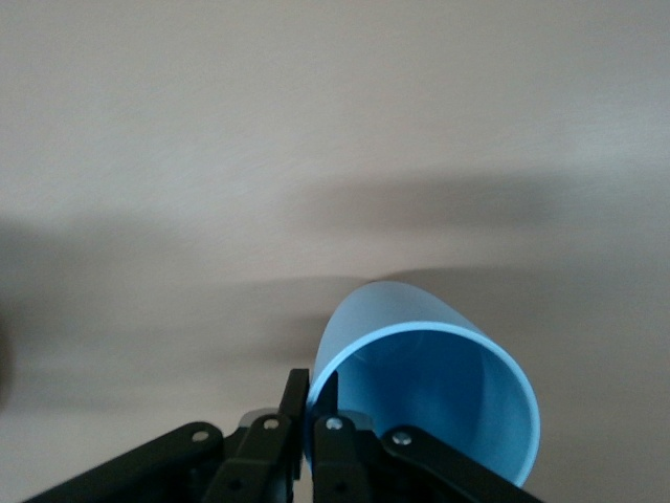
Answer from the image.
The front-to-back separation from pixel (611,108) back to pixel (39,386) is 3.9 cm.
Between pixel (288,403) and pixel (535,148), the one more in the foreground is pixel (288,403).
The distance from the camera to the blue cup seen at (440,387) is 20.0 cm.
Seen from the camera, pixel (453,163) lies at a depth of 22.9 cm.
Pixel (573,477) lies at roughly 25.8 cm from the camera.
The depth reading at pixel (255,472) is 9.3 cm.
